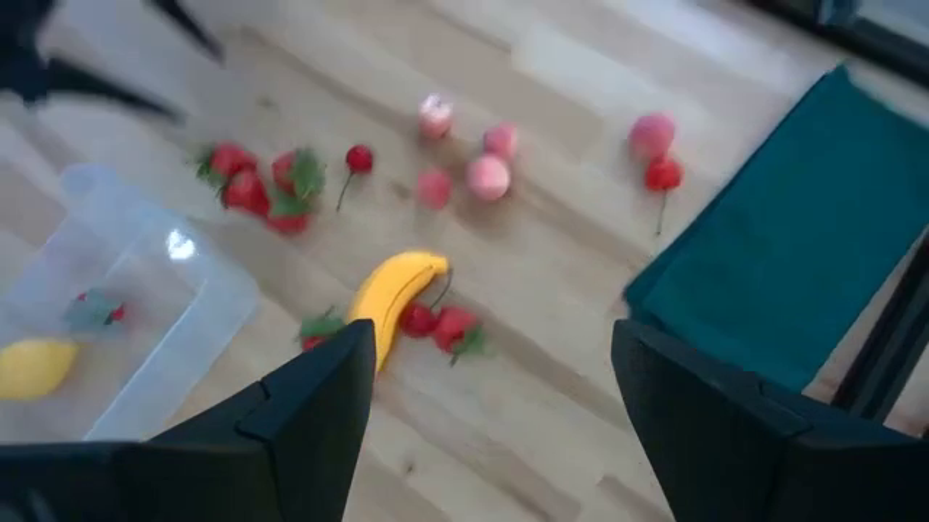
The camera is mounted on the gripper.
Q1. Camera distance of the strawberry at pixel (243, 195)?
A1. about 14 inches

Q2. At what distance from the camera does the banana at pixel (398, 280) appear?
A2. about 13 inches

